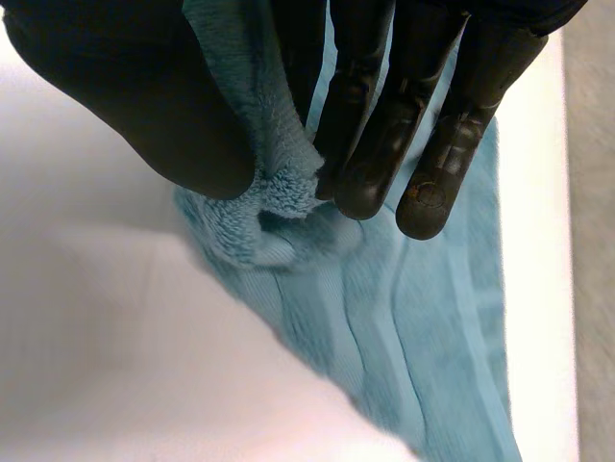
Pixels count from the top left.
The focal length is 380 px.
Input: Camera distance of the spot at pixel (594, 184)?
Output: About 20.1 inches
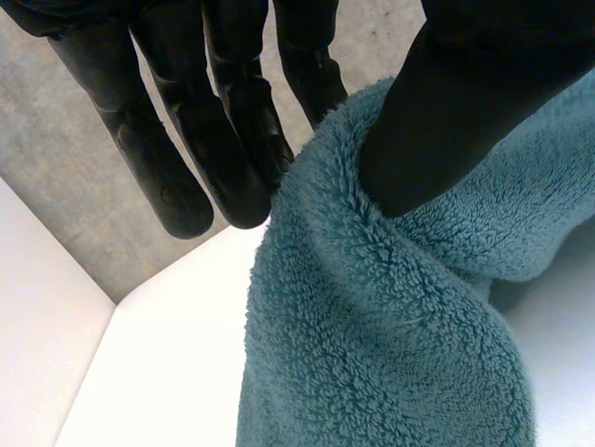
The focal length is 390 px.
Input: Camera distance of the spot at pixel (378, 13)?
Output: About 27.7 inches
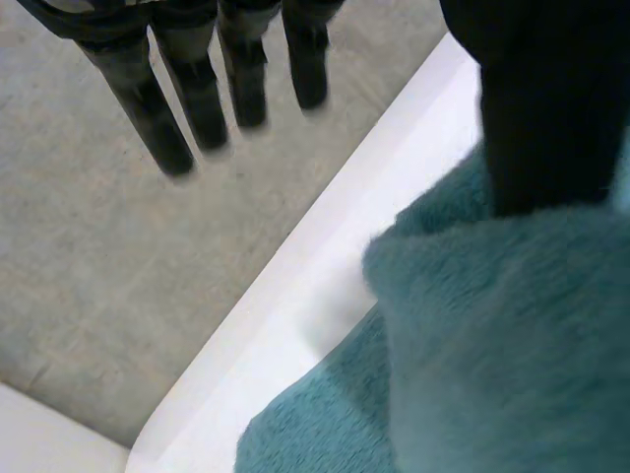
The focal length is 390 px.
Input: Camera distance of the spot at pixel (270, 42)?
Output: About 19.5 inches
